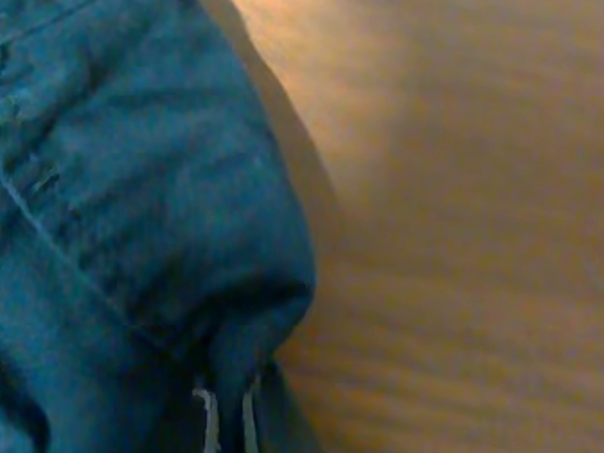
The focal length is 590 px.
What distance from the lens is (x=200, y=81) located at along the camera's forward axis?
0.353ft

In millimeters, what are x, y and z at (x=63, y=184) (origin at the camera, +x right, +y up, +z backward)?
(-45, 8, -106)

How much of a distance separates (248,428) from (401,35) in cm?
7.8

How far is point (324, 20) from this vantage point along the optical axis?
110 mm

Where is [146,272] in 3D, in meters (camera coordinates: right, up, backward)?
(-0.029, -0.009, -0.108)

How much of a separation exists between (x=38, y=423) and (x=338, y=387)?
2.19 inches

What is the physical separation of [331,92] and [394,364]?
5.0 cm

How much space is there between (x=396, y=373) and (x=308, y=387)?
0.016m

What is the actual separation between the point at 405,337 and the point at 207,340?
0.035 meters

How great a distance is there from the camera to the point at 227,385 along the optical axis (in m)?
0.080

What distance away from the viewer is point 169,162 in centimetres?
10.8

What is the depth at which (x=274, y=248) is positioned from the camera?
0.350 feet

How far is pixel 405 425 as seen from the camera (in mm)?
107

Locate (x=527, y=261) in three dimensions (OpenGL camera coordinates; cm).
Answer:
(4.0, -0.6, -11.2)

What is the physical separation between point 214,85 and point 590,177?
0.072 metres

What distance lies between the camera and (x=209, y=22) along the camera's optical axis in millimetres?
108

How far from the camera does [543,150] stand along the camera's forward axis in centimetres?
11.4

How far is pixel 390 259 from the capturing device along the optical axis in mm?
109
